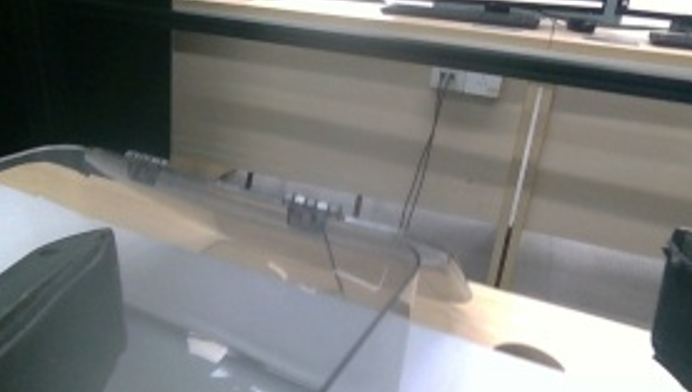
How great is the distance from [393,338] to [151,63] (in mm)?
1225

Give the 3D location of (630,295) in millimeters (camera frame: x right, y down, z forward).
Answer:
(861, 303, 1641)

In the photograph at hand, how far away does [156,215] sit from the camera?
1.004 feet

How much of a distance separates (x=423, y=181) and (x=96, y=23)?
35.79 inches

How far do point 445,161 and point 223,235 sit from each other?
3.954ft

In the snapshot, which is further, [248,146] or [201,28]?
[248,146]

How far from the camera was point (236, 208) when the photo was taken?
0.908 ft

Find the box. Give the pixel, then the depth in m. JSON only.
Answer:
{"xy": [223, 348], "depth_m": 0.304}

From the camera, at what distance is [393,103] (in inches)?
56.51

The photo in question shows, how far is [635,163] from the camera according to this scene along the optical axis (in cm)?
128.7

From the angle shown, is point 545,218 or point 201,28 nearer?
point 201,28

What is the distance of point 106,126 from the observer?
4.598ft

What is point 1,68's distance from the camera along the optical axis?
4.331ft

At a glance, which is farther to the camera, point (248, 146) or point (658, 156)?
point (248, 146)

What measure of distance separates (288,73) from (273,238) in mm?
1298

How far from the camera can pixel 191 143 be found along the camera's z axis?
5.672 feet

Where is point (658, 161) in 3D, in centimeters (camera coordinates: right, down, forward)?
(72.4, -8.1, 126.6)

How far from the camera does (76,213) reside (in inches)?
12.88
